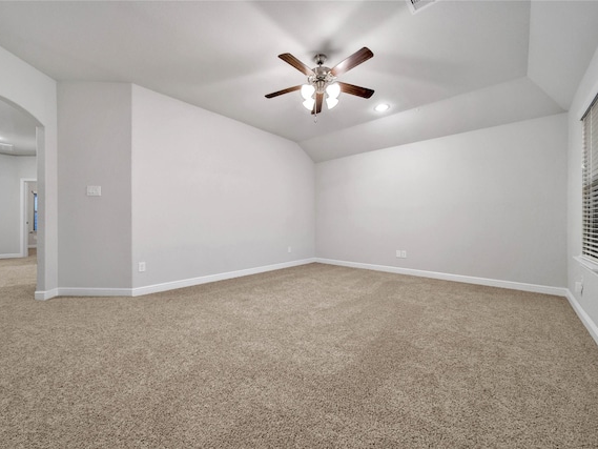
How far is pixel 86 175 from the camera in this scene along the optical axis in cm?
316

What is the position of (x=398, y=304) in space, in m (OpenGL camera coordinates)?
(1.12, -0.90, -3.06)

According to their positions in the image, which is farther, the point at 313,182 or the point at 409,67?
the point at 313,182

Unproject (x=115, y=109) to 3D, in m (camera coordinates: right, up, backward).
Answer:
(-2.29, 1.42, -3.19)

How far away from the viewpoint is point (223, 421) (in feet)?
4.01

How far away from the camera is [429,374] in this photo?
1.66 metres

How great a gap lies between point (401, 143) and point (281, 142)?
2234mm

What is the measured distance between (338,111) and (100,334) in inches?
157

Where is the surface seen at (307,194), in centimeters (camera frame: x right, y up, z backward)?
(17, 67, -589)

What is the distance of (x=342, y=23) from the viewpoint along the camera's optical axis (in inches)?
88.8

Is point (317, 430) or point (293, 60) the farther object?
point (293, 60)

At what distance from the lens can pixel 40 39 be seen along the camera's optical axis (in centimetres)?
236

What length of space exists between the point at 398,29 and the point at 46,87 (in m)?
3.89

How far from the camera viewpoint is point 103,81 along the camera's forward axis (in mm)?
3142

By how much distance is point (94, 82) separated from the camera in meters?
3.15

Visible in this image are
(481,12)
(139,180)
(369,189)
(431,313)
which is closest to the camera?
(481,12)

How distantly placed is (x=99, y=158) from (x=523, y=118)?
18.1 ft

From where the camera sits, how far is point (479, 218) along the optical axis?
406 centimetres

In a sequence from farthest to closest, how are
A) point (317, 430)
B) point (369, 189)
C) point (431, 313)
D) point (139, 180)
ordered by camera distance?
point (369, 189), point (139, 180), point (431, 313), point (317, 430)

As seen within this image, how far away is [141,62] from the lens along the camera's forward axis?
2.76 m

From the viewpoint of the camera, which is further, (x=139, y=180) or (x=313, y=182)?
(x=313, y=182)

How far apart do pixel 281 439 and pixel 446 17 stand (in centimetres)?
307

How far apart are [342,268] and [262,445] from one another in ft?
14.0
